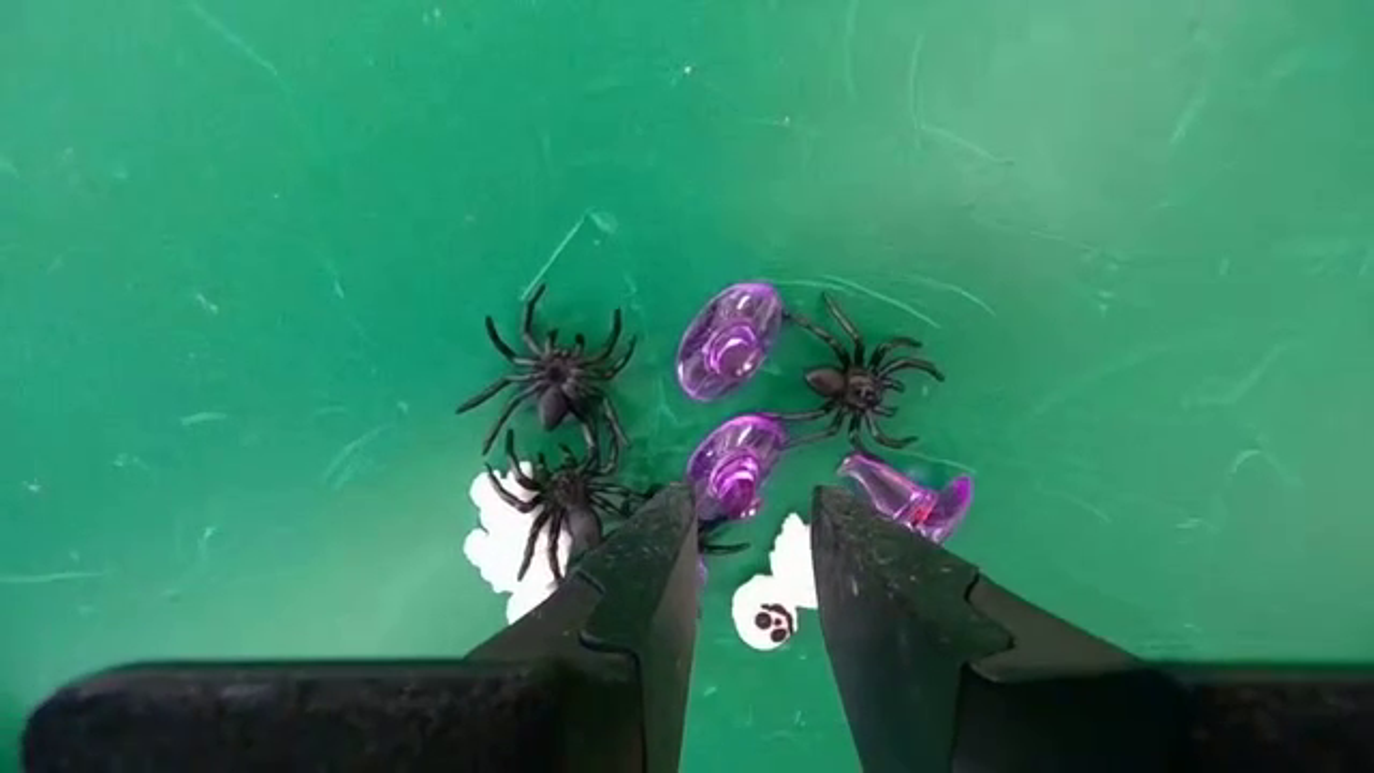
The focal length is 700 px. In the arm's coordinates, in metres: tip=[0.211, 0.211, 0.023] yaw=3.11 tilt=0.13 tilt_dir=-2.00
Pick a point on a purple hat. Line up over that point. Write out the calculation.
Purple hat: at (737, 460)
Spot straight below the gripper: (740, 465)
Error right in the picture ≈ 0.000 m
Error up in the picture ≈ 0.001 m
Picture right, in the arm's axes = (cos(yaw), sin(yaw)) = (cos(3.11), sin(3.11)) = (-1.000, 0.032)
Picture up, in the arm's axes = (-sin(yaw), cos(yaw)) = (-0.032, -1.000)
Move = error right × picture right + error up × picture up = 0.000 × (-1.000, 0.032) + 0.001 × (-0.032, -1.000) = (0.000, -0.001) m
Target = tip + move = (0.211, 0.211) + (0.000, -0.001) = (0.211, 0.210) m
Distance to move = √(0.000² + (-0.001)²) = 0.001 m
Already lined up (within 0.02 m)? 0.001 < 0.02, so yes
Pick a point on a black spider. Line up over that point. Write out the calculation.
Black spider: at (563, 499)
Spot straight below the gripper: (740, 465)
Error right in the picture ≈ -0.033 m
Error up in the picture ≈ -0.004 m
Picture right, in the arm's axes = (cos(yaw), sin(yaw)) = (cos(3.11), sin(3.11)) = (-1.000, 0.032)
Picture up, in the arm's axes = (-sin(yaw), cos(yaw)) = (-0.032, -1.000)
Move = error right × picture right + error up × picture up = -0.033 × (-1.000, 0.032) + (-0.004) × (-0.032, -1.000) = (0.033, 0.003) m
Target = tip + move = (0.211, 0.211) + (0.033, 0.003) = (0.244, 0.214) m
Distance to move = √(0.033² + 0.003²) = 0.033 m
Already lined up (within 0.02 m)? 0.033 ≥ 0.02, so no
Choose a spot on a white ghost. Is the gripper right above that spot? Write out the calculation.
White ghost: at (778, 606)
Spot straight below the gripper: (740, 465)
Error right in the picture ≈ 0.008 m
Error up in the picture ≈ -0.029 m
Picture right, in the arm's axes = (cos(yaw), sin(yaw)) = (cos(3.11), sin(3.11)) = (-1.000, 0.032)
Picture up, in the arm's axes = (-sin(yaw), cos(yaw)) = (-0.032, -1.000)
Move = error right × picture right + error up × picture up = 0.008 × (-1.000, 0.032) + (-0.029) × (-0.032, -1.000) = (-0.007, 0.029) m
Target = tip + move = (0.211, 0.211) + (-0.007, 0.029) = (0.204, 0.240) m
Distance to move = √((-0.007)² + 0.029²) = 0.030 m
Lined up (within 0.02 m)? 0.030 ≥ 0.02, so no
